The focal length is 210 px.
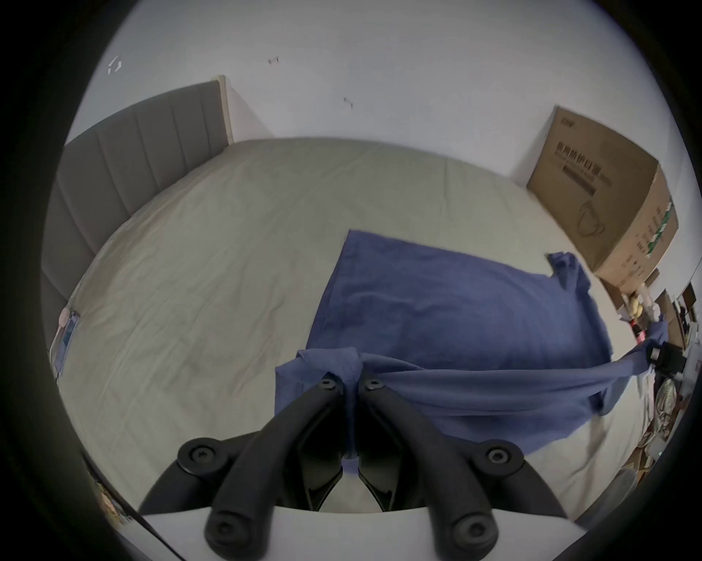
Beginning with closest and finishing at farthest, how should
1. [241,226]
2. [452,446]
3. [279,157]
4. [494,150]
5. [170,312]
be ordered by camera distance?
[452,446]
[170,312]
[241,226]
[279,157]
[494,150]

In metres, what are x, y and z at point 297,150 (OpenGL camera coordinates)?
(-0.194, 0.467, -0.627)

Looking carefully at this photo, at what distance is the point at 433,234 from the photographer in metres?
0.34

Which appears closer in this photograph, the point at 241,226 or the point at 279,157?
the point at 241,226

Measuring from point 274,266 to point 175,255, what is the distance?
8.32 inches

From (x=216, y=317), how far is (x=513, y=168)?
3.970 ft

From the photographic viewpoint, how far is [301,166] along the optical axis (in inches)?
20.22

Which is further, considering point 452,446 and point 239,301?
point 239,301

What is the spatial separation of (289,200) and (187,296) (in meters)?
0.27

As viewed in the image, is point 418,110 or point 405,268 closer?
point 405,268

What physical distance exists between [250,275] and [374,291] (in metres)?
0.17

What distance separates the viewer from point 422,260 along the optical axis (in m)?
0.30

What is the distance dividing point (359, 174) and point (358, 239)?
0.27 metres

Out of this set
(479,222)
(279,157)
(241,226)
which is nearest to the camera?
(241,226)

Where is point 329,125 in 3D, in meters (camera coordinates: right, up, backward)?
(-0.097, 0.680, -0.731)

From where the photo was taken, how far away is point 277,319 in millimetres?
227

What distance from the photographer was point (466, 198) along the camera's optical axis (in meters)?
0.46

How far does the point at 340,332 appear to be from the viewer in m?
0.22

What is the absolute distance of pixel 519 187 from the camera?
658mm

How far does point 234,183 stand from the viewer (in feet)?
1.48

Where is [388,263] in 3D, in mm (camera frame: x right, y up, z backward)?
(53, 25, -291)

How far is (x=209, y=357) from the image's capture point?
0.617 feet

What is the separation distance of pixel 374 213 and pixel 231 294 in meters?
0.28
